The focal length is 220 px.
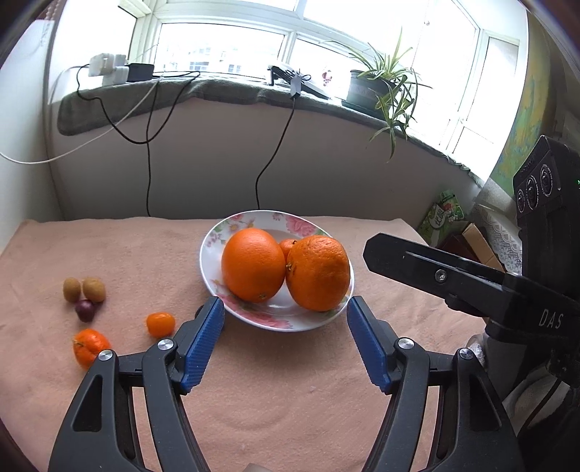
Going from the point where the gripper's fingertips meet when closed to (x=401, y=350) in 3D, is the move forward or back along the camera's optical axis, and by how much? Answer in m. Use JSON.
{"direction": "back", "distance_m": 0.062}

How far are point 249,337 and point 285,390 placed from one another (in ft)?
0.203

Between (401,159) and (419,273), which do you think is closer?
(419,273)

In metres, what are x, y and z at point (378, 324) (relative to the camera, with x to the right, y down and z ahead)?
(0.041, 0.036, 0.087)

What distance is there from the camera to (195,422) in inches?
4.85

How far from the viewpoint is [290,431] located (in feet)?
0.441

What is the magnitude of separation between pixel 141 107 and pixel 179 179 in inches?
6.62

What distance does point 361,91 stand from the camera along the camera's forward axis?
45.1 centimetres

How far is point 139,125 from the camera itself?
0.964ft

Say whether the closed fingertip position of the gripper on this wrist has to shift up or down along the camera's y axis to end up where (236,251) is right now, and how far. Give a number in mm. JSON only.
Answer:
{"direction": "up", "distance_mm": 25}

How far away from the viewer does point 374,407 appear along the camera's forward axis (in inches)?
6.26

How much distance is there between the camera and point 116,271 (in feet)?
0.670

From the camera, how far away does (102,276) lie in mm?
192

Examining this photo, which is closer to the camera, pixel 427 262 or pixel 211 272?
pixel 427 262

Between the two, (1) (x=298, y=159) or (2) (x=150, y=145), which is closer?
(2) (x=150, y=145)

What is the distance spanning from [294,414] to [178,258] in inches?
8.34

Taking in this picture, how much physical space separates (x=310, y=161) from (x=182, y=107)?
287 mm

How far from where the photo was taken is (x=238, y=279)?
19.5 cm

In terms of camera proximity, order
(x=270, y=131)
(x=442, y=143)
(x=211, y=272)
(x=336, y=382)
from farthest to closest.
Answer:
(x=442, y=143)
(x=270, y=131)
(x=211, y=272)
(x=336, y=382)

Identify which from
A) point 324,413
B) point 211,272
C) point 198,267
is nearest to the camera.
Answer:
point 324,413

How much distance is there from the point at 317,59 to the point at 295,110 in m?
0.896

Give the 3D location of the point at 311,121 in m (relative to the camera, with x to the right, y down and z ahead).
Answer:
(0.052, -0.243, 0.404)

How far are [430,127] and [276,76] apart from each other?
4.899ft

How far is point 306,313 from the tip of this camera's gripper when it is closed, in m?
0.097

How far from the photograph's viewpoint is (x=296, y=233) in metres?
0.307

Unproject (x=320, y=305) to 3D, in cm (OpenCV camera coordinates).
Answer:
(3.1, 5.8, 19.3)

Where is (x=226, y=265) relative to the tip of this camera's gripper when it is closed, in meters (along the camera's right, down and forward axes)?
(-0.056, -0.013, 0.073)
